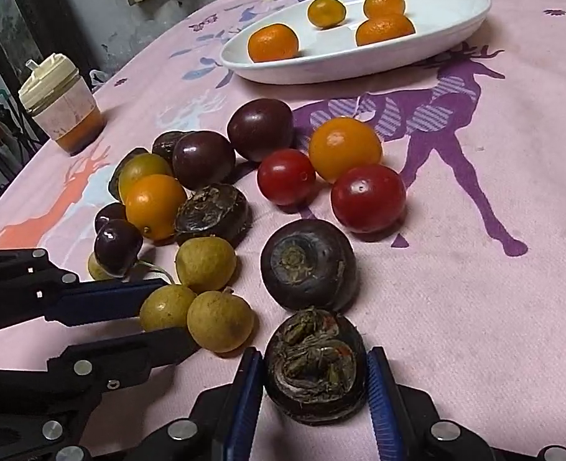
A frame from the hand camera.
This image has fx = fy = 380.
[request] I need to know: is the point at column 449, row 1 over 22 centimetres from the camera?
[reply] yes
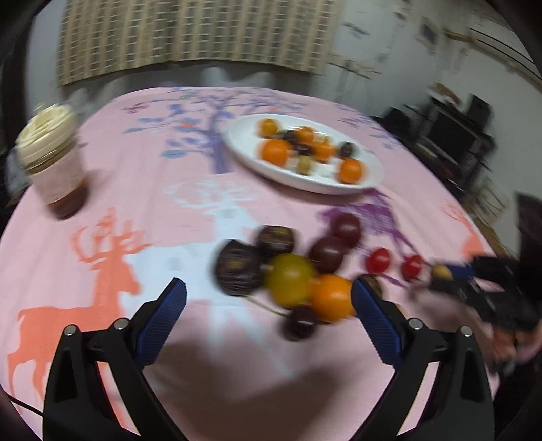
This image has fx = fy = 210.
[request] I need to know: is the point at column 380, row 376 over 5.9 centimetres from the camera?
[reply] yes
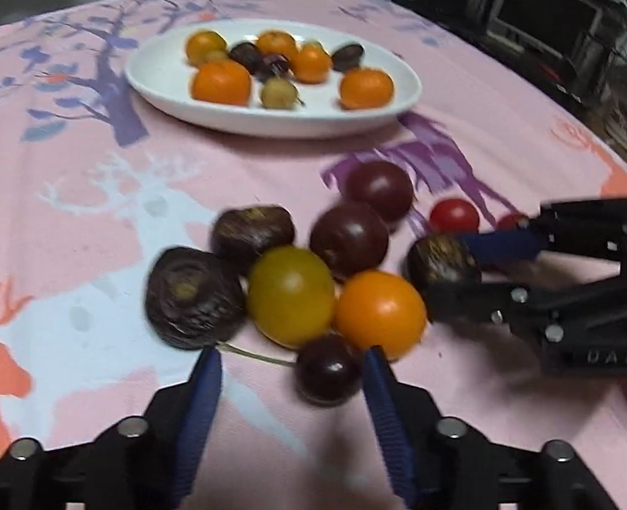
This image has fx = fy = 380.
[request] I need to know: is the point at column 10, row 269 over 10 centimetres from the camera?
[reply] yes
